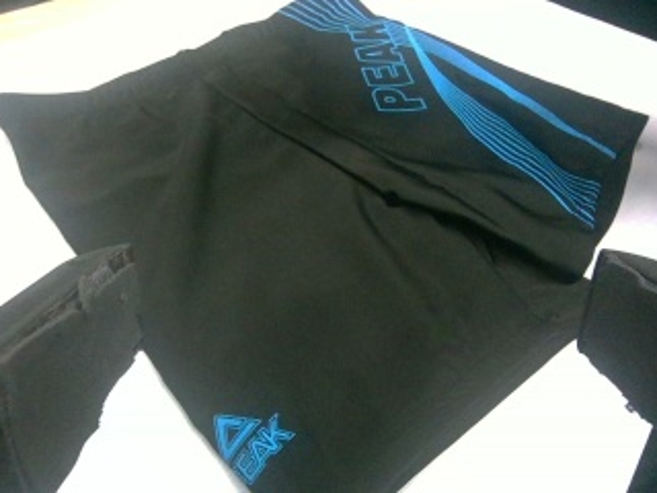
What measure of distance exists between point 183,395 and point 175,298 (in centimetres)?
5.0

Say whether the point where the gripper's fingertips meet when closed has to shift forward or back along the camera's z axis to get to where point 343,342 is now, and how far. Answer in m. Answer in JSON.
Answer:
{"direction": "forward", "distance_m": 0.103}

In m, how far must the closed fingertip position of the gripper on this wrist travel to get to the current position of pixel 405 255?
0.143

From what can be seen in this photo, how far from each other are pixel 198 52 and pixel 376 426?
320 mm

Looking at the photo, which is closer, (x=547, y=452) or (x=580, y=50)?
(x=547, y=452)

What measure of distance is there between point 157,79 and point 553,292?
31.0cm

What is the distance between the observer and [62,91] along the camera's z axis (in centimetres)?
32.0

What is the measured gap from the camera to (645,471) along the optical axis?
19.9 centimetres

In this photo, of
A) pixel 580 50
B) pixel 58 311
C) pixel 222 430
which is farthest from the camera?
pixel 580 50

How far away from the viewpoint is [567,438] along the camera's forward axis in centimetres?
20.3

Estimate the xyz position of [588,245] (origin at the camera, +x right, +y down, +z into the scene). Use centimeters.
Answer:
(14.8, -0.1, 25.6)

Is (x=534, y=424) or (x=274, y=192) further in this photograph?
(x=274, y=192)

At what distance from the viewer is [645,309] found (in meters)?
0.074

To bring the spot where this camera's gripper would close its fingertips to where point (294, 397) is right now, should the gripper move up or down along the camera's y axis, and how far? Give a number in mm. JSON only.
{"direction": "down", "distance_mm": 59}

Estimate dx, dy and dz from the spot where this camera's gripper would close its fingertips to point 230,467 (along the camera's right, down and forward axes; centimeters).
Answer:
(-4.6, 8.1, 6.3)

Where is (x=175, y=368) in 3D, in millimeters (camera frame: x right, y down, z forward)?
(-70, 55, 200)

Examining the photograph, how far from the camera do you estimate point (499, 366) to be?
8.68 inches

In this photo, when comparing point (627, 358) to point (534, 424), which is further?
point (534, 424)

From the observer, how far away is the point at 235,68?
0.353 meters

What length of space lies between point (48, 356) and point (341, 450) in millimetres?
148

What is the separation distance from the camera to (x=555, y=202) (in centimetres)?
27.3

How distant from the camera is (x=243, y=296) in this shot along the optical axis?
0.744 ft

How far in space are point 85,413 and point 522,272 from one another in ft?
0.772

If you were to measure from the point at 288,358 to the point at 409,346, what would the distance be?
60 mm

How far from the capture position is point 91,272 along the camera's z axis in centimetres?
7.5

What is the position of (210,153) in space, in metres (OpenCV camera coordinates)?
(-0.077, -0.061, 0.289)

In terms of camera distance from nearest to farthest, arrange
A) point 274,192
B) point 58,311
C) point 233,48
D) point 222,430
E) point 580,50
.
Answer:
point 58,311 < point 222,430 < point 274,192 < point 233,48 < point 580,50
